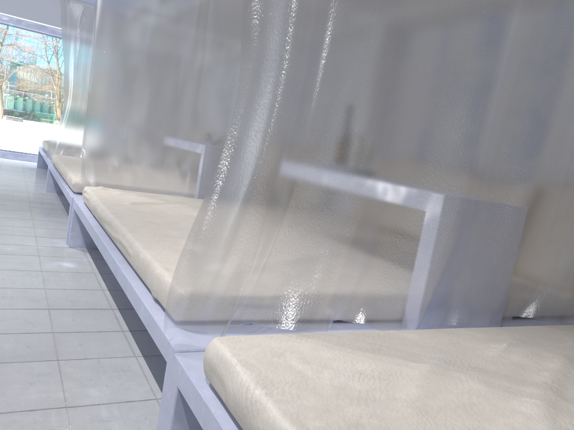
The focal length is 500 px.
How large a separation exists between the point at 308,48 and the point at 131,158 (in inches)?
89.0

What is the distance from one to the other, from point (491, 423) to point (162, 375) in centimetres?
113

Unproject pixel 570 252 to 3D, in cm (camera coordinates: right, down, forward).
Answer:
(104, 14, 182)

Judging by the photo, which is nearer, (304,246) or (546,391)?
(546,391)

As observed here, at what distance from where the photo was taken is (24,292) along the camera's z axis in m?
2.16

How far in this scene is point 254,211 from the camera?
3.71ft

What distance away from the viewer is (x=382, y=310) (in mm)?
1427

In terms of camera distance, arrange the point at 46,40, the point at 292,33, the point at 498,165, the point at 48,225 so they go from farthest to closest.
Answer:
the point at 46,40
the point at 48,225
the point at 498,165
the point at 292,33

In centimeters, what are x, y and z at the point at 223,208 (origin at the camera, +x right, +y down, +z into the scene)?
(-15, -2, 116)

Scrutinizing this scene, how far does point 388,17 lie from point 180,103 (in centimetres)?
224

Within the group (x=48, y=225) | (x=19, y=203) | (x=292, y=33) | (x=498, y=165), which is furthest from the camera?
(x=19, y=203)

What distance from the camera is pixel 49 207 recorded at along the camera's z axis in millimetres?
4177

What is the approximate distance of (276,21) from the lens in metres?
1.11

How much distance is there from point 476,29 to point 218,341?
3.53 ft

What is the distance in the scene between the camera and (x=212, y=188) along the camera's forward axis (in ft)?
3.85

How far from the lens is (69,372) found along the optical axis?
1.56 meters

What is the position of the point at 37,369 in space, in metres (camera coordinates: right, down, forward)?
(-0.77, 0.48, 1.54)

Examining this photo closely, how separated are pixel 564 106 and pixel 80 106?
4562mm

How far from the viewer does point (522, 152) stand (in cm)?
160

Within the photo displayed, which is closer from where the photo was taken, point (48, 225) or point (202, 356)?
point (202, 356)

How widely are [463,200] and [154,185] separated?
233cm

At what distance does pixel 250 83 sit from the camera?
3.82 feet

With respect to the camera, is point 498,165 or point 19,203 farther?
point 19,203
